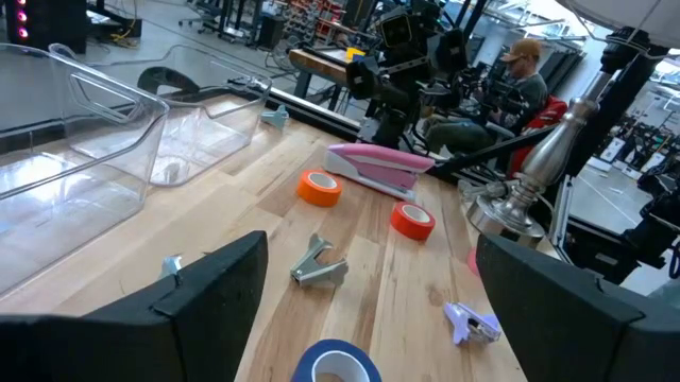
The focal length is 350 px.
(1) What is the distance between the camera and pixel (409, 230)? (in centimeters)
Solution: 48.4 cm
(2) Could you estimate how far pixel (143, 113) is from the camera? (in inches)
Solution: 13.4 in
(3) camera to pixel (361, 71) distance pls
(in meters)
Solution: 0.556 m
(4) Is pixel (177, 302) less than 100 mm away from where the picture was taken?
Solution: yep
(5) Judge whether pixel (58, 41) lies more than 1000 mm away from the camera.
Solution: yep
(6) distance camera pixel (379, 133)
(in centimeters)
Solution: 73.7 cm
